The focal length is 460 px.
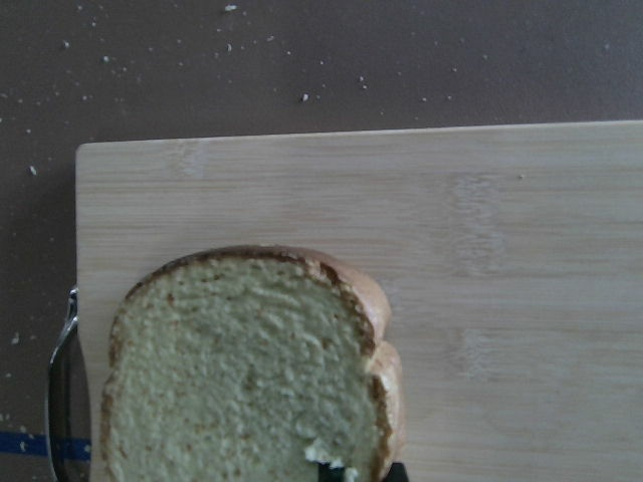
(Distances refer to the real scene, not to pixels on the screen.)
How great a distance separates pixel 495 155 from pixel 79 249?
17.0 centimetres

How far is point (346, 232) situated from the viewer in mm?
177

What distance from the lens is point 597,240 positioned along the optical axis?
0.536 feet

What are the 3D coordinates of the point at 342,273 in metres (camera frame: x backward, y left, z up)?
(-0.147, -0.006, -0.011)

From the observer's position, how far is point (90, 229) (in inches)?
7.59

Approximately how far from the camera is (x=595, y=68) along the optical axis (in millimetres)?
179

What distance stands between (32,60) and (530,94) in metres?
0.222

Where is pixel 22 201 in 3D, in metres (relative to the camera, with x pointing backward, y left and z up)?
(-0.218, 0.141, 0.018)

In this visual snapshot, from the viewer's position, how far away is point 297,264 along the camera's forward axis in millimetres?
146

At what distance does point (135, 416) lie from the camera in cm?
15.5

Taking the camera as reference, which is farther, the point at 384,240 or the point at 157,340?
the point at 384,240

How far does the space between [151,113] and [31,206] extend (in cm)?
7.3

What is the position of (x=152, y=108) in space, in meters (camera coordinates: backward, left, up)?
(-0.207, 0.076, 0.058)

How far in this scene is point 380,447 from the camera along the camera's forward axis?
0.137 m

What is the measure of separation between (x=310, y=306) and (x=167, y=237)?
77mm

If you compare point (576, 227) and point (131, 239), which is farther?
point (131, 239)

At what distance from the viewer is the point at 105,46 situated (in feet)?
0.691

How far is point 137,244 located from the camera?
190 mm

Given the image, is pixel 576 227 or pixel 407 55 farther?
pixel 407 55

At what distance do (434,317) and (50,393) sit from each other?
0.583 ft

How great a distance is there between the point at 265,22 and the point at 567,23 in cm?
12.1
